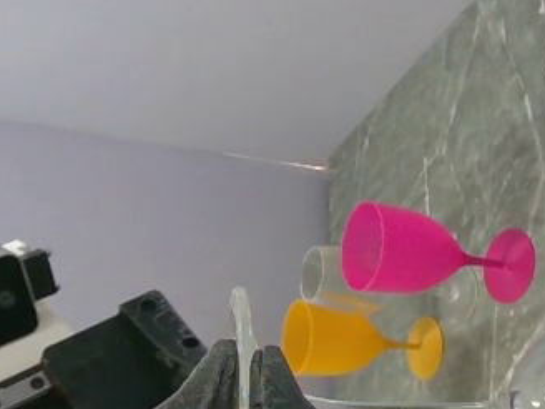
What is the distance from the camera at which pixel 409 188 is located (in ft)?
2.800

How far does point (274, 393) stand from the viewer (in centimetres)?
10.3

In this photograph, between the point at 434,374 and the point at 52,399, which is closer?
the point at 52,399

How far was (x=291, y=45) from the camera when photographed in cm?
86.7

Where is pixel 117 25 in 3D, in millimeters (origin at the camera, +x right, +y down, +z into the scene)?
(-190, -216, 824)

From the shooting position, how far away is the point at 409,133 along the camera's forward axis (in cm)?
87.8

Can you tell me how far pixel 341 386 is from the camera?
37.27 inches

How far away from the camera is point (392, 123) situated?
924 mm

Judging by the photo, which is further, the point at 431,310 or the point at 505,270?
the point at 431,310

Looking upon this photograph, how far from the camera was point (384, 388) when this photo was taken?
82.9cm

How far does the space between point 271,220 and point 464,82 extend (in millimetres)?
419

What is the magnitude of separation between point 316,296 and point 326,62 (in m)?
0.372

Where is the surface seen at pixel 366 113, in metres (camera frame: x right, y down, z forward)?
(0.143, -0.136, 1.012)

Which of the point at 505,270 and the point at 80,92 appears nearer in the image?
the point at 505,270

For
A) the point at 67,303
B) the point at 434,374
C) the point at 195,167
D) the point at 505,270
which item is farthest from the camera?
the point at 195,167

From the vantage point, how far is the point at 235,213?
106.9cm

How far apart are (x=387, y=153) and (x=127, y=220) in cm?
40.0

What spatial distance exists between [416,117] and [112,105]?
0.437 m

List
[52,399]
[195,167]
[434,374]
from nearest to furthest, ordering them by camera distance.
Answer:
[52,399], [434,374], [195,167]

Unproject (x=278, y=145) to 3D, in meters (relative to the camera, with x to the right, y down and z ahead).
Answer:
(0.010, -0.095, 1.095)

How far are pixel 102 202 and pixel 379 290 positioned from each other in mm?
551

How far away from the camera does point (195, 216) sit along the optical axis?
104.1 cm

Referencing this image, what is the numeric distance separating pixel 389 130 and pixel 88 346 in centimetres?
71.6
